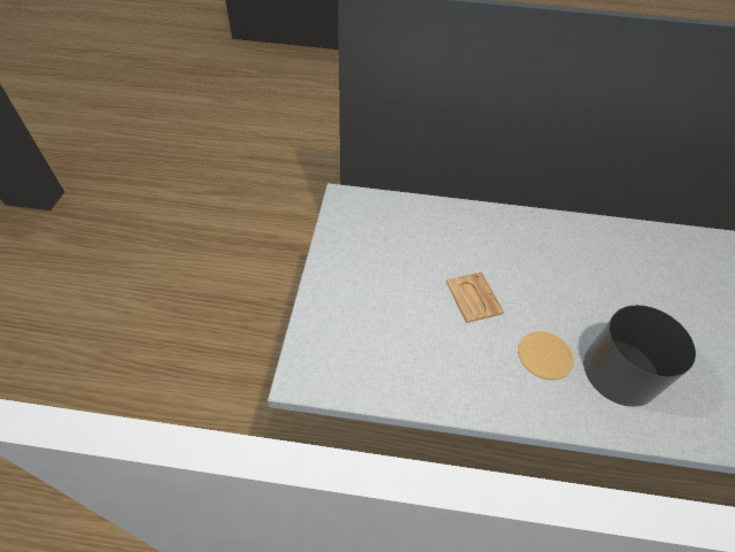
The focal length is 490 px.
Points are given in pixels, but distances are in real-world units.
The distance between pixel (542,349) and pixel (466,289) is 18.1 cm.
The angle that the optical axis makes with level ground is 52°.
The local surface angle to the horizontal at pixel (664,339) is 89°.
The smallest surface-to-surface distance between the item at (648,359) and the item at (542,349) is 1.9 cm.
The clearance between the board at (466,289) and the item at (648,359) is 16.0 cm.
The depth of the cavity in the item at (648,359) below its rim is 11.1 cm.
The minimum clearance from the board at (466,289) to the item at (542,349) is 5.9 cm.
